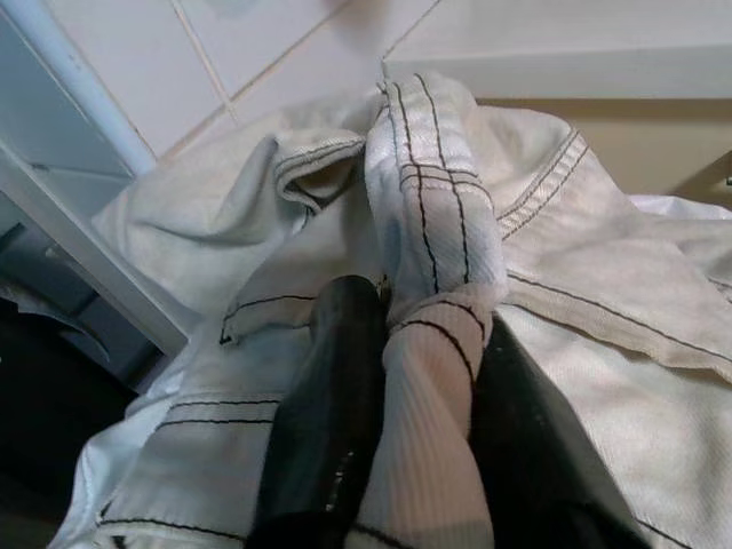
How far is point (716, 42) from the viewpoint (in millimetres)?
262

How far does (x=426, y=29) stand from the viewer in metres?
0.41

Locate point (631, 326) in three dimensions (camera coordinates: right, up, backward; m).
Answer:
(0.062, -0.013, -0.107)

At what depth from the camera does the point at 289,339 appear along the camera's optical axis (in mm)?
107

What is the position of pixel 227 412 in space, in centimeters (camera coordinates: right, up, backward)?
(-3.0, -3.1, -10.0)

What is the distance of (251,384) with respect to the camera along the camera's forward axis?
10.4cm

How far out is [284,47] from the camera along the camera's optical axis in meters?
0.30

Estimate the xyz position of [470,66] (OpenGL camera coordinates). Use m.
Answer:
(0.080, 0.151, -0.346)

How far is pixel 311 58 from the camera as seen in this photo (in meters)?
0.33

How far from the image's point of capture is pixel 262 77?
0.29 meters

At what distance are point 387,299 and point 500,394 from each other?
3.1 centimetres

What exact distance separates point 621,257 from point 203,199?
0.14m

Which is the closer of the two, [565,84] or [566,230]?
[566,230]

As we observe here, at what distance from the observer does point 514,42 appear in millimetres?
339

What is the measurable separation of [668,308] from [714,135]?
0.26 meters

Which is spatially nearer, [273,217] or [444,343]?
[444,343]

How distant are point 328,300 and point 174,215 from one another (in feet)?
0.42

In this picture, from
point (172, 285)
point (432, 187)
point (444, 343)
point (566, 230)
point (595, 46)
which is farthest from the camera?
point (595, 46)

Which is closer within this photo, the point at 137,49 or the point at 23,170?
the point at 137,49

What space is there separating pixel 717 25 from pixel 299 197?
0.29 meters

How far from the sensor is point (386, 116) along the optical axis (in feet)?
0.37

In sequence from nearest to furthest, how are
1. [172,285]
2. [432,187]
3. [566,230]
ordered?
1. [432,187]
2. [566,230]
3. [172,285]
